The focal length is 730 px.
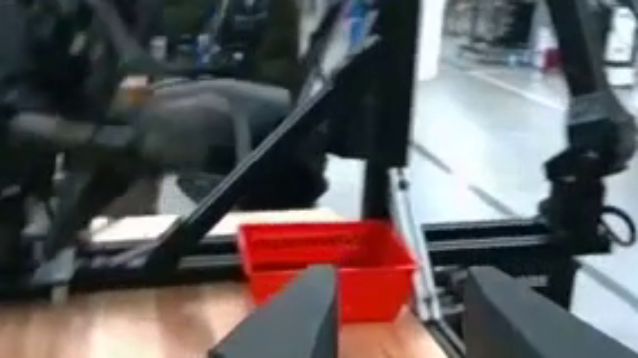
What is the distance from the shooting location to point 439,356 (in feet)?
2.005

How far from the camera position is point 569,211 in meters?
0.829

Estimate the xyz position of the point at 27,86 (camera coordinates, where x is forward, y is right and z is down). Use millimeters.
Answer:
(582, -230, -74)

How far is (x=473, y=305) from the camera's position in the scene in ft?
0.306

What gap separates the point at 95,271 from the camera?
0.696 metres

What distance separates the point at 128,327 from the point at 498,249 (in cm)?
40.2

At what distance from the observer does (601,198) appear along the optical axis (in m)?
0.827

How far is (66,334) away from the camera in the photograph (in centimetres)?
62.0

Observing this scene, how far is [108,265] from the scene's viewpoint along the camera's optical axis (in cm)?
70.4

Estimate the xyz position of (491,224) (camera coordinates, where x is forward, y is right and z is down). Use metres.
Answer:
(0.859, 0.206, 0.055)

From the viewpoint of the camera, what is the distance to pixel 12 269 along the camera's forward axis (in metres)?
0.679

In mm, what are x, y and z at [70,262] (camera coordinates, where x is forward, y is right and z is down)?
(701, -237, 80)

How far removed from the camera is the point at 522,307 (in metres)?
0.087

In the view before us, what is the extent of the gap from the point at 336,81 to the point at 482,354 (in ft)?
2.047
